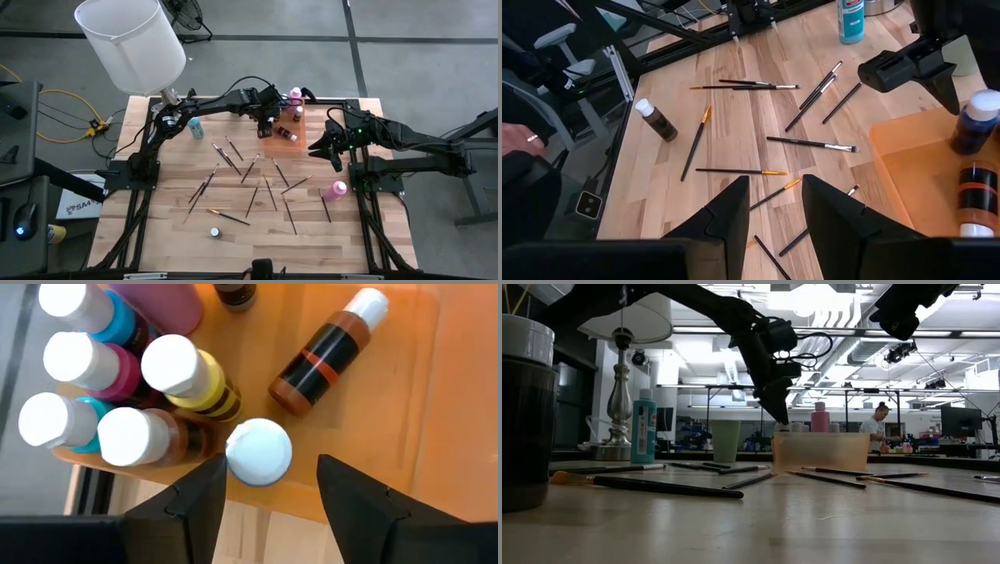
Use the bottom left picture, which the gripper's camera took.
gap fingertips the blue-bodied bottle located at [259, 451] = 1.4 cm
